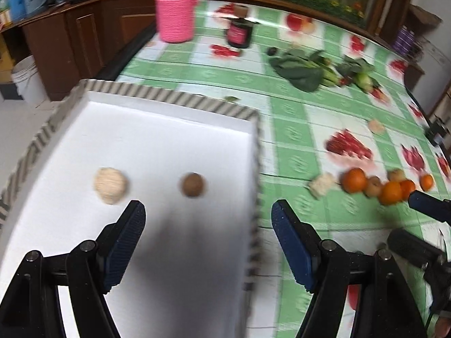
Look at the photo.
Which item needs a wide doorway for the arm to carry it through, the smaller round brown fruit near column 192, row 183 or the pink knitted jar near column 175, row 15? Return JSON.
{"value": "the pink knitted jar"}
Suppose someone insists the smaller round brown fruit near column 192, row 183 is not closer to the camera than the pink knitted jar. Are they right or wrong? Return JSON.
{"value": "wrong"}
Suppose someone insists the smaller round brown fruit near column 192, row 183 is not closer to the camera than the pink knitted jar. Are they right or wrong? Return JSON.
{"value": "wrong"}
